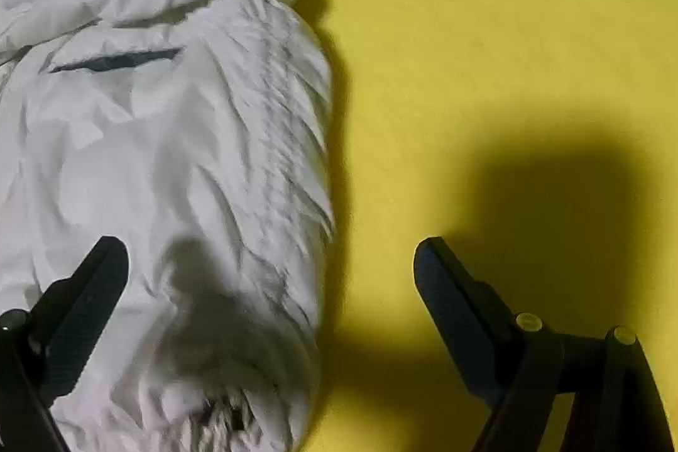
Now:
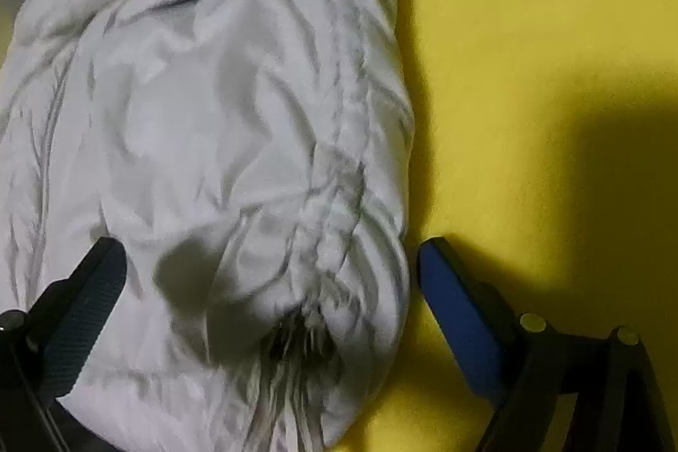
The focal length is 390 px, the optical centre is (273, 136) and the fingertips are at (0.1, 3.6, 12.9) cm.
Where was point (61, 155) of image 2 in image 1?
out of view
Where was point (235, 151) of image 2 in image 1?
[167, 243]
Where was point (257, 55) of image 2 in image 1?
[192, 149]
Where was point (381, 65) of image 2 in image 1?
[309, 177]
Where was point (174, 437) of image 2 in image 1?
out of view
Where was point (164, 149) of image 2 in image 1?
[97, 223]
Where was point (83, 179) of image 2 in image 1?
[13, 231]
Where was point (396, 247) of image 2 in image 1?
[311, 341]
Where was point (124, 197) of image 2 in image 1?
[56, 263]
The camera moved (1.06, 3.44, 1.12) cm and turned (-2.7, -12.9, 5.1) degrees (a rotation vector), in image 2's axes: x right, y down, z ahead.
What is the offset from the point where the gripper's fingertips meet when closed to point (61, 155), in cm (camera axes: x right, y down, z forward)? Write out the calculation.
In image 1: out of view, so can't triangulate
Depth ≈ 27.6 cm
Right of the camera ≈ -16.8 cm
Down from the camera ≈ 1.5 cm
From the fingertips = (right, down, depth) - fingertips = (-16.8, 1.5, 27.6) - (0.1, 3.6, 12.9) = (-16.9, -2.1, 14.7) cm
Between the fingers? no
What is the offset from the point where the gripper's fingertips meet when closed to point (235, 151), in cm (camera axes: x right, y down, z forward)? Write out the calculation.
In image 1: (167, 243)
Lens distortion: too large to triangulate
Depth ≈ 15.2 cm
Right of the camera = (x - centre x) * depth / focal length = (235 - 273) * 15.2 / 390 = -1.5 cm
Down from the camera = (y - centre y) * depth / focal length = (151 - 136) * 15.2 / 390 = 0.6 cm
From the fingertips = (right, down, depth) - fingertips = (-1.5, 0.6, 15.2) - (0.1, 3.6, 12.9) = (-1.6, -3.0, 2.3) cm
Between the fingers? no
